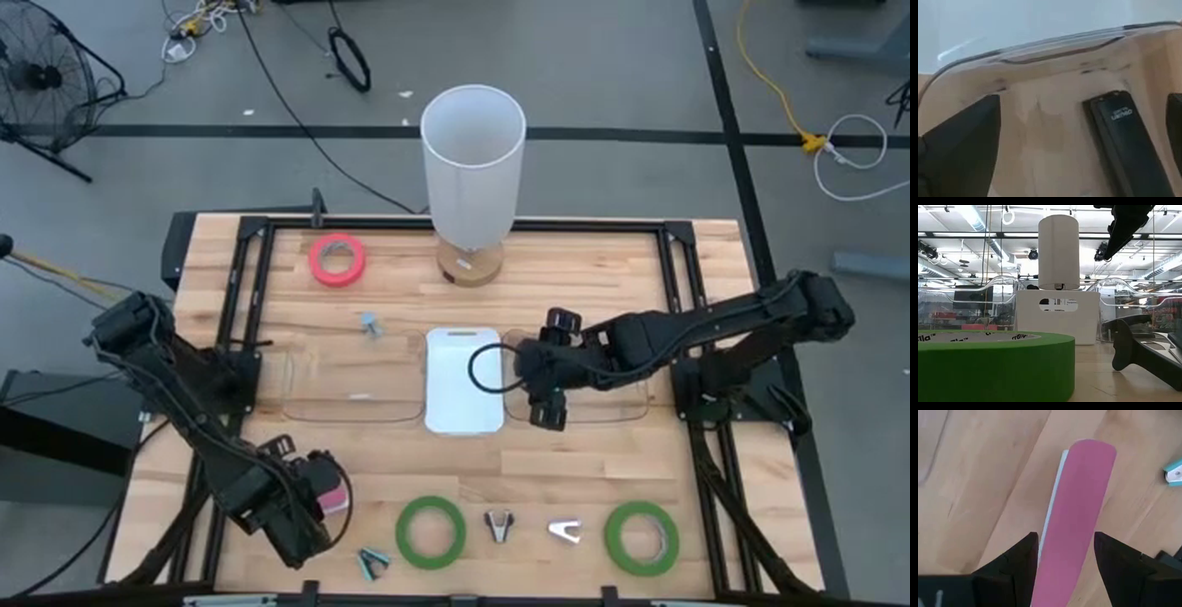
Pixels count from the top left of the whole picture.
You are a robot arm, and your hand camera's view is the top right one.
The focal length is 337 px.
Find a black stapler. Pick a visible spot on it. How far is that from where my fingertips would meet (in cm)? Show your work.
Where the fingertips would meet: pixel (1087, 108), depth ≈ 10.9 cm
Black stapler: pixel (1125, 162), depth ≈ 23.7 cm
Ahead = object depth - fingertip depth = 23.7 - 10.9 = 12.8 cm
Right of the fingertips ≈ 3.9 cm
Down from the fingertips ≈ 6.0 cm
Total distance = sqrt(ahead^2 + right^2 + down^2) = sqrt(12.8^2 + 3.9^2 + 6.0^2) = 14.7 cm
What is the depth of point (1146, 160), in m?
0.237
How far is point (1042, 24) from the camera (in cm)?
28.2
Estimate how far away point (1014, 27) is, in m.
0.278
